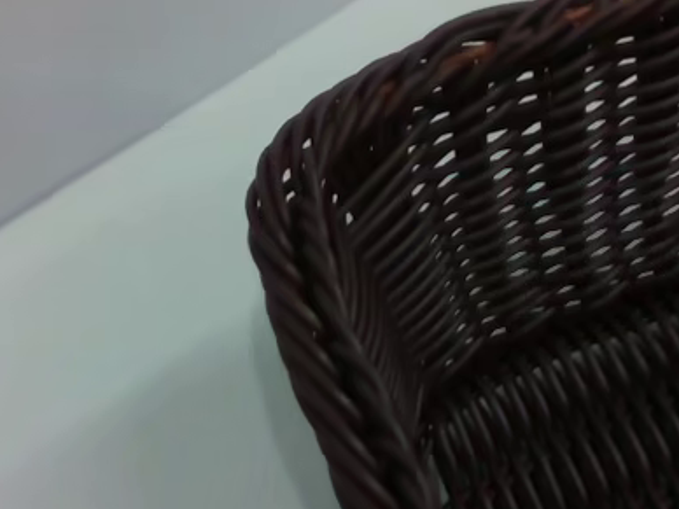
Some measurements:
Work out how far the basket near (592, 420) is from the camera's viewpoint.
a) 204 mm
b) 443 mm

b) 443 mm

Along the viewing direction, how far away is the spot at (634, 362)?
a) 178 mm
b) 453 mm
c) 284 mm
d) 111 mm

b) 453 mm

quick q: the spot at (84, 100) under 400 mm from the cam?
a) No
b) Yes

a) No

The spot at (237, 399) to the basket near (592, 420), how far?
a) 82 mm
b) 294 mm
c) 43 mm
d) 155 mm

d) 155 mm

